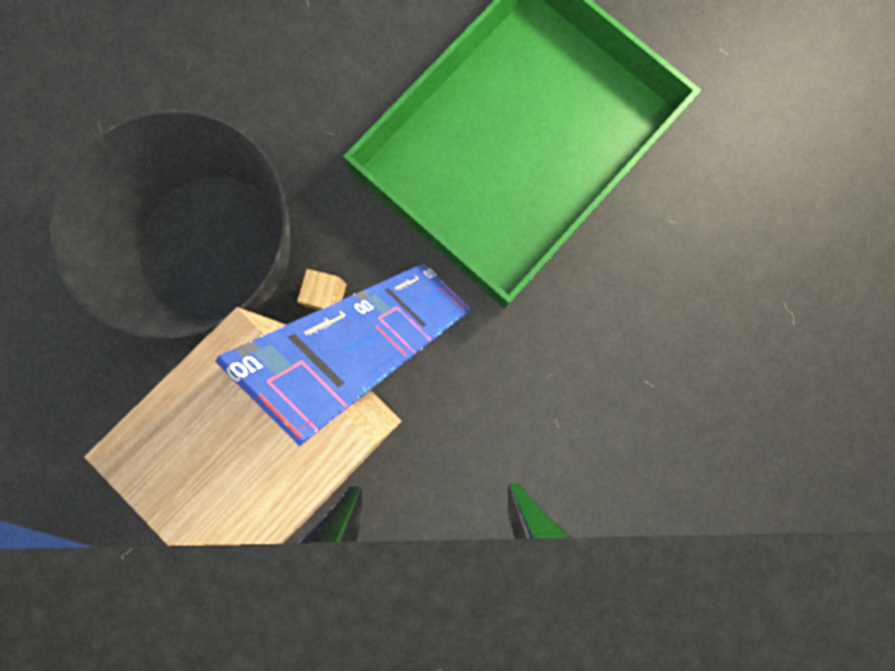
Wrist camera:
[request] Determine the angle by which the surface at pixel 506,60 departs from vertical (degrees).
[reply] 90
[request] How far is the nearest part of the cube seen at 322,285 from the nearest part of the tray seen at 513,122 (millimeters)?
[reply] 74
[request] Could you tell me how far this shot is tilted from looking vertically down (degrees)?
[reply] 6
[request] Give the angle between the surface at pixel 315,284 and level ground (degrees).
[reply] 0
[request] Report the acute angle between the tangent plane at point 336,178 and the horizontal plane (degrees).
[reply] 0
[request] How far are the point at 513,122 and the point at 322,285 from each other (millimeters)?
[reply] 219
